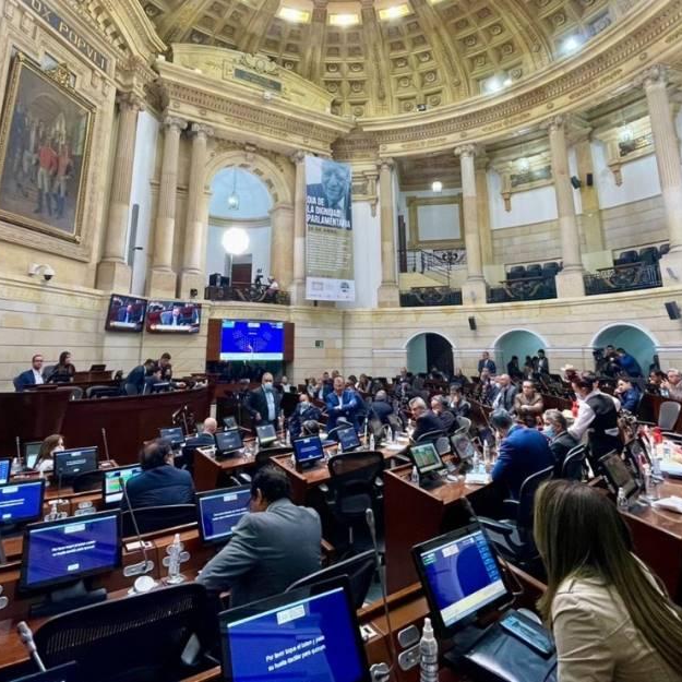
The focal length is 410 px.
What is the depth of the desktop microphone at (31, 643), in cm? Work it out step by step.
Edges: (21, 621), (41, 671)
Real span parallel to the image plane: about 16.2 cm
Apparent span = sqrt((41 - 21)^2 + (671 - 621)^2) = 54 px
Distance from the camera = focal length * real span / apparent span = 410 * 16.2 / 54 = 123.0 cm
